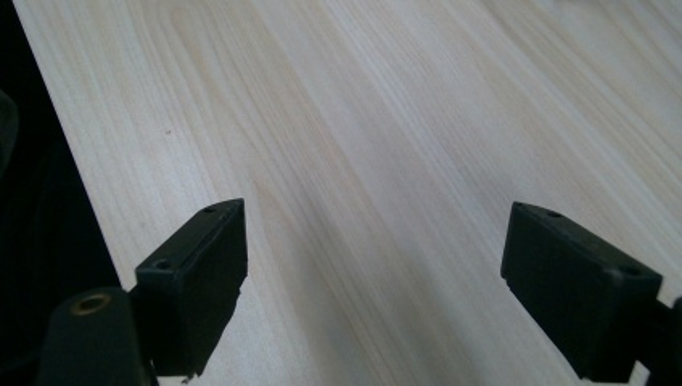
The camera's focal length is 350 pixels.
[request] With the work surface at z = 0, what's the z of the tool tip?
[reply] The drop is 35 millimetres.
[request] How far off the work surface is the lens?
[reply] The camera is at 146 millimetres.
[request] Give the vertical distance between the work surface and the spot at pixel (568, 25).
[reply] Its height is 0 millimetres.
